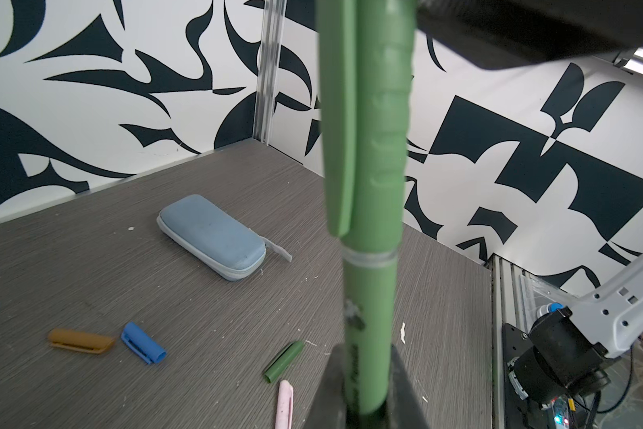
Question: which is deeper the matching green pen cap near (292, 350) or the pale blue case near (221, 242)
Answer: The pale blue case

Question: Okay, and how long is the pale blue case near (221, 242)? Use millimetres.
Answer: Approx. 176 mm

